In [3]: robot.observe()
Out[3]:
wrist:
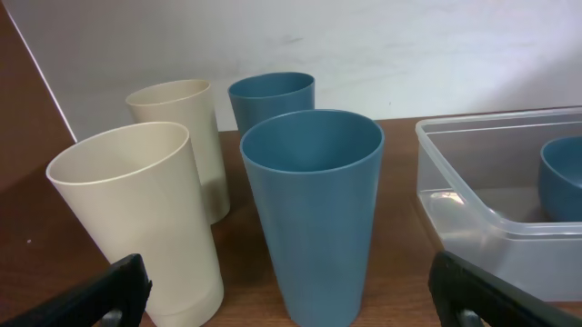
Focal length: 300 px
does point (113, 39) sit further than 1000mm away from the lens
No.

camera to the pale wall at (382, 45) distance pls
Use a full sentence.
The estimated depth of the pale wall at (382, 45) from the camera is 545mm.

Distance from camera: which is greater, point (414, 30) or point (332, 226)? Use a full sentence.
Depth comparison of point (414, 30) and point (332, 226): the farther is point (414, 30).

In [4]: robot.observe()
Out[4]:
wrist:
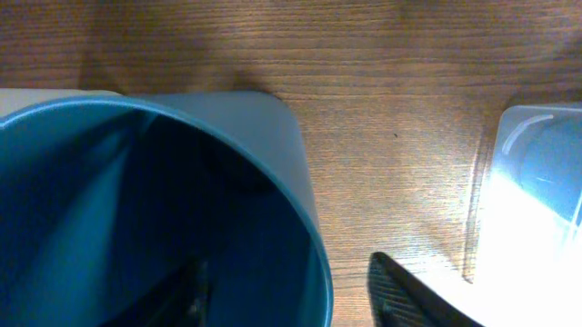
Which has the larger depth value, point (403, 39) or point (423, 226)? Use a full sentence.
Depth comparison of point (403, 39) and point (423, 226): the farther is point (423, 226).

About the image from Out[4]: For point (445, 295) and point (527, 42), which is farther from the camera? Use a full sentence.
Looking at point (445, 295) and point (527, 42), the one further back is point (445, 295).

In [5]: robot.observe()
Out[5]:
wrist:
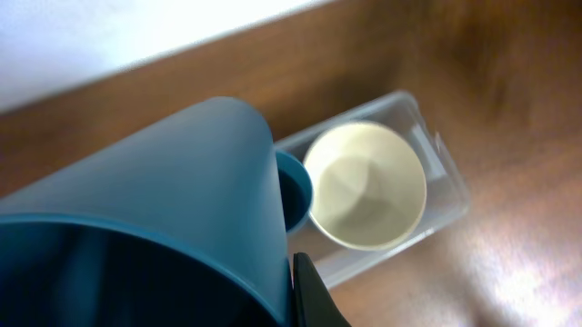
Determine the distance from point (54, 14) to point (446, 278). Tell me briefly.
Taking depth into account, point (54, 14) and point (446, 278) are 658mm apart.

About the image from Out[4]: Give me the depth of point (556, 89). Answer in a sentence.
The distance from the camera to point (556, 89) comes out to 204mm.

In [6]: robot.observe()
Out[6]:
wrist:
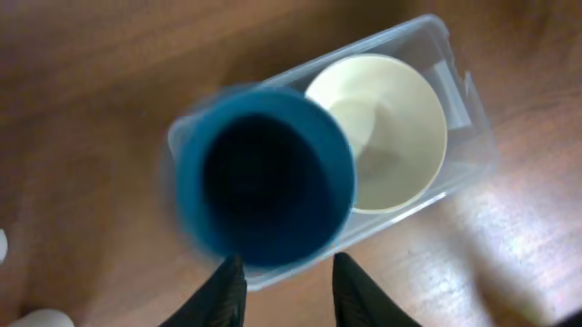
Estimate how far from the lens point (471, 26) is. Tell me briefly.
In this image, the depth of point (471, 26) is roughly 428mm.

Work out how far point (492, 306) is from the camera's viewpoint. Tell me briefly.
The camera is separated from point (492, 306) by 432mm.

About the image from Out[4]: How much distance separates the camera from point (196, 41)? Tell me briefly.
Point (196, 41) lies at roughly 210mm from the camera.

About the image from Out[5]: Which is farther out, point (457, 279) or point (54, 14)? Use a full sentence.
Of point (457, 279) and point (54, 14), the one sitting further away is point (457, 279).

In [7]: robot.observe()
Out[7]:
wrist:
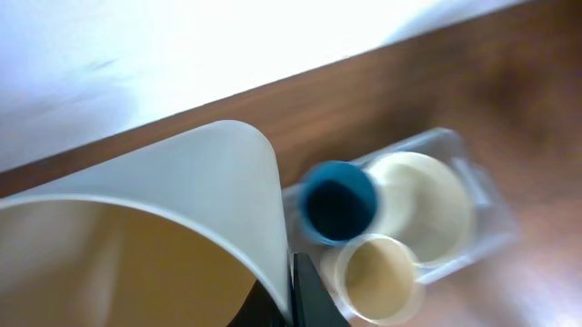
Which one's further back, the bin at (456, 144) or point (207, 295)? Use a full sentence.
Checking the bin at (456, 144) against point (207, 295), the farther from the camera turns out to be the bin at (456, 144).

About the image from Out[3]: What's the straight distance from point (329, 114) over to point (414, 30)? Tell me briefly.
Measured in 3D, the distance from point (329, 114) to point (414, 30) is 413mm.

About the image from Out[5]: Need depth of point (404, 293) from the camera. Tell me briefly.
The image puts point (404, 293) at a depth of 453mm.

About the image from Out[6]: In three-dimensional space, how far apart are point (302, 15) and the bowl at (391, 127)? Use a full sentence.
The segment joining point (302, 15) and the bowl at (391, 127) has a length of 194mm.

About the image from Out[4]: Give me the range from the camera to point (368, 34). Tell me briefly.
The distance between the lens and point (368, 34) is 201mm.

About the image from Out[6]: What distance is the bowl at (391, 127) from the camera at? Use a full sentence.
The distance from the camera to the bowl at (391, 127) is 376mm.

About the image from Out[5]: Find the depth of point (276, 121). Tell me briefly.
The range from the camera to point (276, 121) is 497mm.

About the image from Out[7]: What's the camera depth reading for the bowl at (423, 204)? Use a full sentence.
The range from the camera to the bowl at (423, 204) is 490mm.

